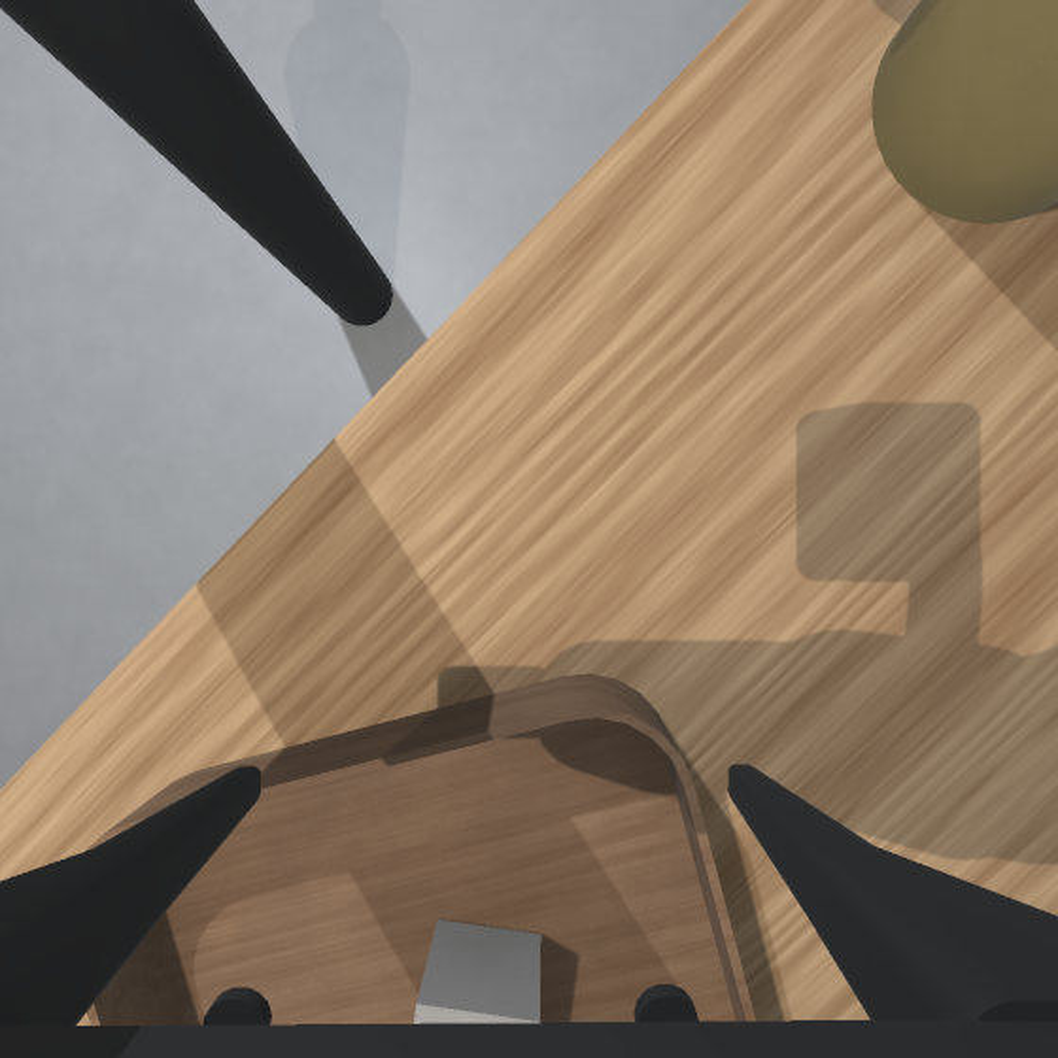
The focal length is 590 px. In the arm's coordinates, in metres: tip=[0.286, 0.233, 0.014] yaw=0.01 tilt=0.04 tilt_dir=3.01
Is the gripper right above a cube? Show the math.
Cube: at (480, 975)
Going straight down, the gripper lands at: (516, 660)
Error right in the picture: about -0.011 m
Error up in the picture: about -0.091 m
Picture right, in the arm's axes = (cos(yaw), sin(yaw)) = (cos(0.01), sin(0.01)) = (1.000, 0.010)
Picture up, in the arm's axes = (-sin(yaw), cos(yaw)) = (-0.010, 1.000)
Move = error right * picture right + error up * picture up = -0.011 * (1.000, 0.010) + (-0.091) * (-0.010, 1.000) = (-0.010, -0.091) m
Goal = tip + move = (0.286, 0.233) + (-0.010, -0.091) = (0.276, 0.142) m
Length of the move = sqrt((-0.010)^2 + (-0.091)^2) = 0.092 m
Lined up (within 0.02 m)? 0.092 >= 0.02, so no
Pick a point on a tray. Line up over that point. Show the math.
Tray: at (450, 851)
Going straight down, the gripper lands at: (516, 660)
Error right in the picture: about -0.024 m
Error up in the picture: about -0.065 m
Picture right, in the arm's axes = (cos(yaw), sin(yaw)) = (cos(0.01), sin(0.01)) = (1.000, 0.010)
Picture up, in the arm's axes = (-sin(yaw), cos(yaw)) = (-0.010, 1.000)
Move = error right * picture right + error up * picture up = -0.024 * (1.000, 0.010) + (-0.065) * (-0.010, 1.000) = (-0.023, -0.065) m
Goal = tip + move = (0.286, 0.233) + (-0.023, -0.065) = (0.263, 0.168) m
Length of the move = sqrt((-0.023)^2 + (-0.065)^2) = 0.069 m
Lined up before the move (within 0.02 m)? 0.069 >= 0.02, so no
